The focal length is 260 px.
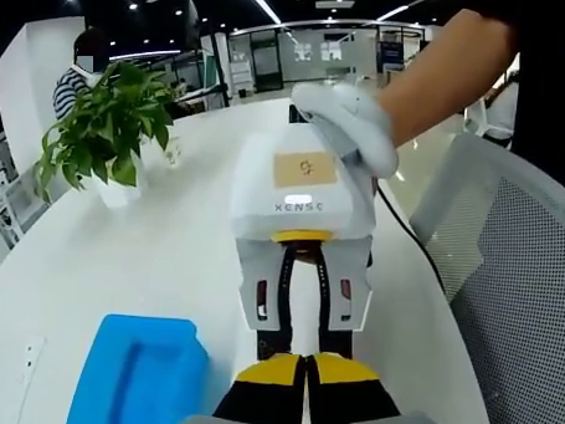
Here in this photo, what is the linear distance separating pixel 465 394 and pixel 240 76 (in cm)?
652.8

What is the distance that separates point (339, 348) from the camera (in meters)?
0.15

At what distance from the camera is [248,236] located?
0.384 ft

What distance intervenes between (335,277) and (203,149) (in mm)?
790

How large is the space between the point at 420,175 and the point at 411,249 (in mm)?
2297

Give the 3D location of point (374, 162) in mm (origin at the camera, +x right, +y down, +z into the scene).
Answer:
(40, -23, 110)

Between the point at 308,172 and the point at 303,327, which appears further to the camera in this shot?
the point at 303,327

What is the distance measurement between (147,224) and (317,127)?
0.47 meters

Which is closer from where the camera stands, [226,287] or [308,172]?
[308,172]

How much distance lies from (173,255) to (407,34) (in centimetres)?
643.2

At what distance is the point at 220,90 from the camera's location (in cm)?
177.4

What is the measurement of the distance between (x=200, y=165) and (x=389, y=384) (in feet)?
2.24

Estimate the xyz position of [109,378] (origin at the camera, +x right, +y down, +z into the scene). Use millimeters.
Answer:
(-191, 169, 192)

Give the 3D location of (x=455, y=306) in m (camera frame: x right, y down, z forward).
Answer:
(0.216, 0.115, 0.262)

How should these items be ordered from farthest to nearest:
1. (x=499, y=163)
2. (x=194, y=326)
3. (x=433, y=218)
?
(x=433, y=218) > (x=499, y=163) > (x=194, y=326)

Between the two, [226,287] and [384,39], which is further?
[384,39]

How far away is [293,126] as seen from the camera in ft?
0.37

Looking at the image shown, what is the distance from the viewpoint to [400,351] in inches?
8.13

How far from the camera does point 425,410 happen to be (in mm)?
149

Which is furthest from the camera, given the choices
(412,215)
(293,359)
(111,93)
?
(111,93)

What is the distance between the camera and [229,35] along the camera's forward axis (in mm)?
5063

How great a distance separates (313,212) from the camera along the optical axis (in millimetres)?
101

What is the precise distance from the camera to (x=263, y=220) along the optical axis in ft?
0.35
